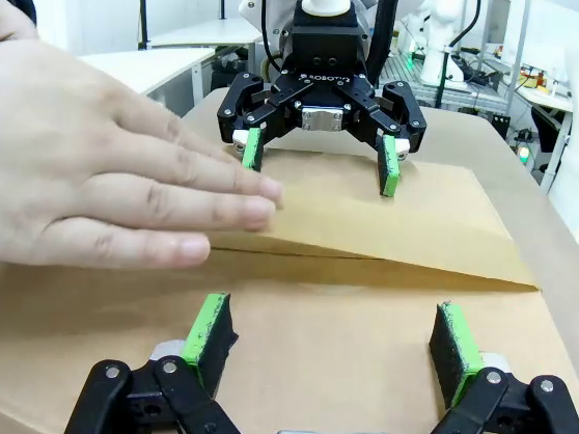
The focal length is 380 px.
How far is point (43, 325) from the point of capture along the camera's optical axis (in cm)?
13.6

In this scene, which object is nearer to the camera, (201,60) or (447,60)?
(201,60)

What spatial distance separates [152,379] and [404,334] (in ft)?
0.318

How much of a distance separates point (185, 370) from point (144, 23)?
178.7 centimetres

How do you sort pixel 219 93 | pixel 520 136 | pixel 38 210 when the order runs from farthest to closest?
pixel 520 136, pixel 219 93, pixel 38 210

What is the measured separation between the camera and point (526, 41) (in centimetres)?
132.6

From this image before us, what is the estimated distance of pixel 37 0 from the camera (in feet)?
4.231

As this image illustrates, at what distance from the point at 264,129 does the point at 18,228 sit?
0.636 ft

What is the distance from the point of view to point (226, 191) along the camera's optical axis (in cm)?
16.4

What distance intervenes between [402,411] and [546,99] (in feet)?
5.589

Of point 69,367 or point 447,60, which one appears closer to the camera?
point 69,367

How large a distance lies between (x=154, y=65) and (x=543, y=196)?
1.040m

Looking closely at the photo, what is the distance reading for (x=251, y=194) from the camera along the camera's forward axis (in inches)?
6.84

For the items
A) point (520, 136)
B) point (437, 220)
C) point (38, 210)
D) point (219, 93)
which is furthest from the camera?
point (520, 136)

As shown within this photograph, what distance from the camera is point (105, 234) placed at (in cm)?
12.3

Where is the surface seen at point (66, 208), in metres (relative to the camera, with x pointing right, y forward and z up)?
(-0.078, 0.116, 0.003)

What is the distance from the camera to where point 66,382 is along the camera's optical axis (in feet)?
0.377

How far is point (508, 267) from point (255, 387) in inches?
5.57

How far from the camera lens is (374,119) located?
253 mm

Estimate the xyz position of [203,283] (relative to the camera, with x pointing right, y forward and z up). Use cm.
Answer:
(-4.0, 17.0, -3.1)

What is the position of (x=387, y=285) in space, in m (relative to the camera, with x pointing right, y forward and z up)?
(0.047, 0.175, -0.033)

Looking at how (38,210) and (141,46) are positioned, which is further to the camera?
(141,46)

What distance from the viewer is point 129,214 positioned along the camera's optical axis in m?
0.129
